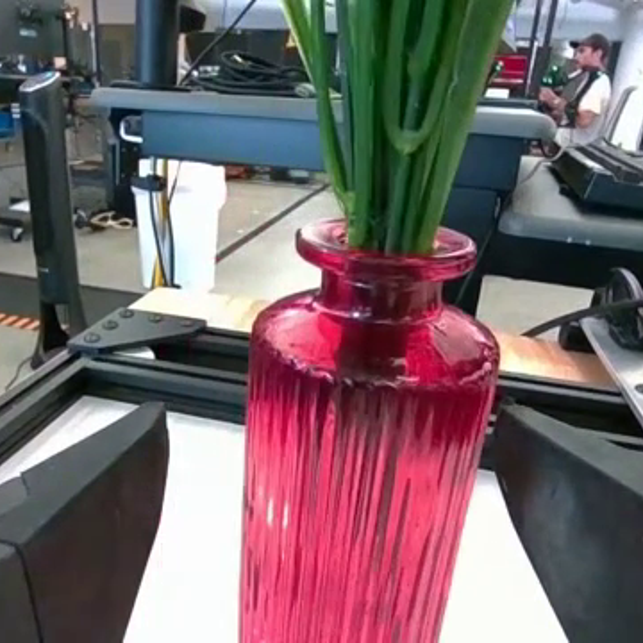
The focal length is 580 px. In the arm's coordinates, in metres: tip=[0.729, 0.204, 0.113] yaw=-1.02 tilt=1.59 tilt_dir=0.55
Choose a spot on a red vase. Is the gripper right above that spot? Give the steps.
Red vase: pixel (374, 363)
Going straight down, the gripper lands at: (335, 427)
Gap right in the picture ≈ 0.005 m
Gap up in the picture ≈ -0.004 m
Picture right, in the arm's axes = (cos(yaw), sin(yaw)) = (cos(-1.02), sin(-1.02)) = (0.523, -0.852)
Picture up, in the arm's axes = (-sin(yaw), cos(yaw)) = (0.852, 0.523)
Move = gap right * picture right + gap up * picture up = 0.005 * (0.523, -0.852) + (-0.004) * (0.852, 0.523) = (-0.001, -0.006) m
New position = tip + move = (0.729, 0.204) + (-0.001, -0.006) = (0.728, 0.198) m
Distance to move = sqrt((-0.001)^2 + (-0.006)^2) = 0.006 m
Lined up (within 0.02 m)? 0.006 < 0.02, so yes
